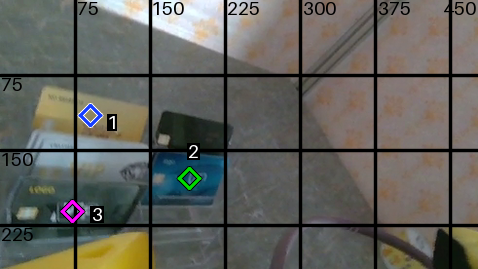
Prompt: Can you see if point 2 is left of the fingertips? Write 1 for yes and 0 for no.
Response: 1

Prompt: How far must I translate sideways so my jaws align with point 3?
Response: Best guess: 0.170 m left.

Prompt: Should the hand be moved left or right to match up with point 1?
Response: Looks like left.

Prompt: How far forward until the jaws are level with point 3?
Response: Approximately 0.154 m.

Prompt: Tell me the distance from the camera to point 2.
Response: Estimated at 0.371 m.

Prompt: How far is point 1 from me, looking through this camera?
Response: About 0.299 m.

